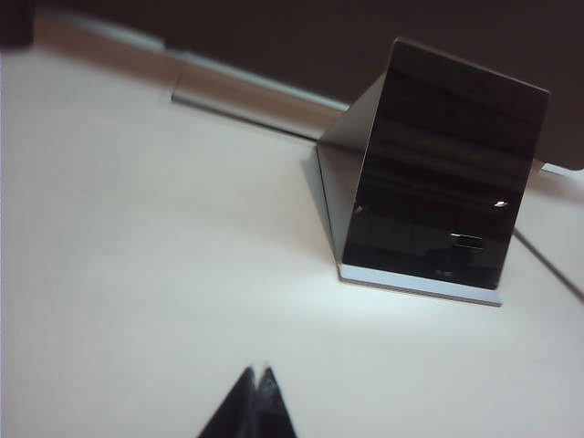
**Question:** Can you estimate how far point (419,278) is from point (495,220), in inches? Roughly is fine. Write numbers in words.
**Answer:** Four inches

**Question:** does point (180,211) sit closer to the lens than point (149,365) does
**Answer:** No

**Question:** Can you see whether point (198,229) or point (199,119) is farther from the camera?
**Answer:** Point (199,119)

